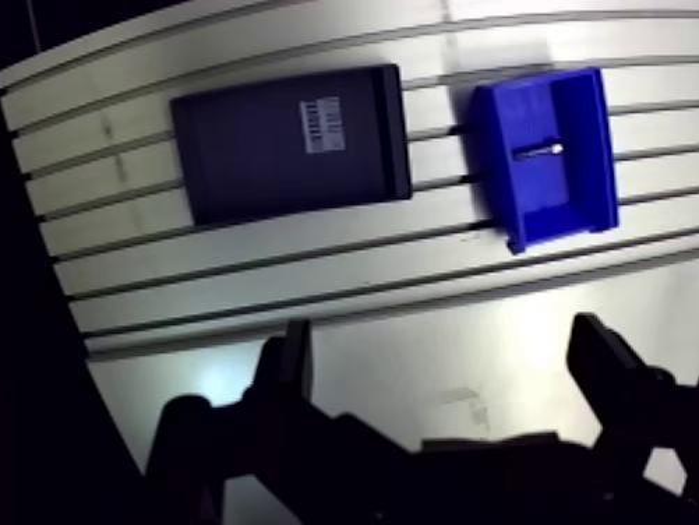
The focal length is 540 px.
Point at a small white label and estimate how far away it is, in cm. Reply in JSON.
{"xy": [322, 116], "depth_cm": 48.2}
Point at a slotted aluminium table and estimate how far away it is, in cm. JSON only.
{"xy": [458, 335], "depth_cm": 57.0}
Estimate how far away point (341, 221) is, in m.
0.530
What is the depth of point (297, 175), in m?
0.504
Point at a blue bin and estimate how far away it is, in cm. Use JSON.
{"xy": [557, 196], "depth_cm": 51.6}
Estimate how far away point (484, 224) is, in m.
0.537
